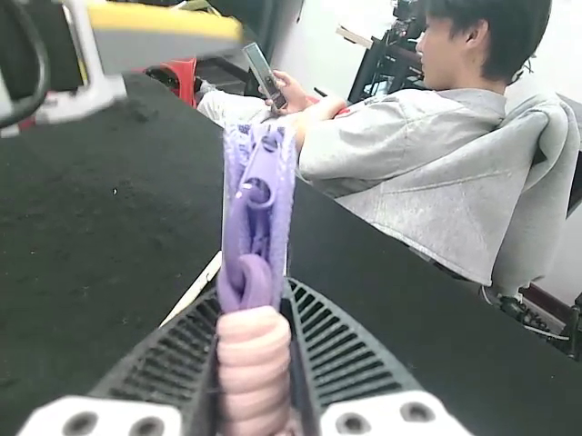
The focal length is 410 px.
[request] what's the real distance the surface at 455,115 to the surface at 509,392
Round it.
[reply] 16 inches
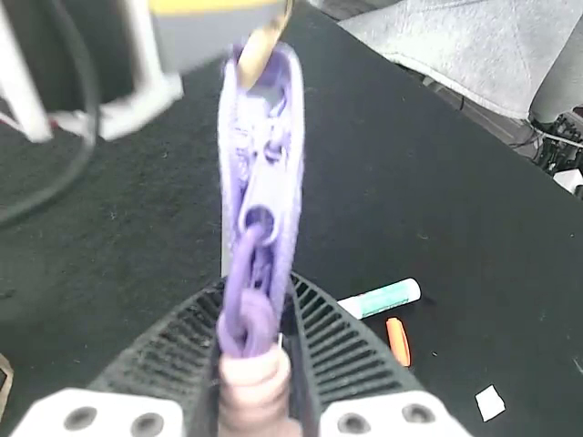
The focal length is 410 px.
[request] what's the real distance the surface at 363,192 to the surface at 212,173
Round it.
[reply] 6 inches
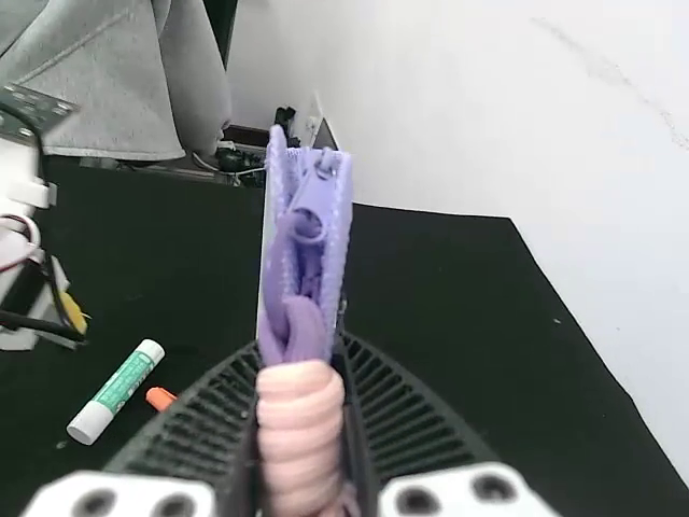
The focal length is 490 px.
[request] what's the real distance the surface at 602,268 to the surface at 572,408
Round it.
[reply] 6 inches
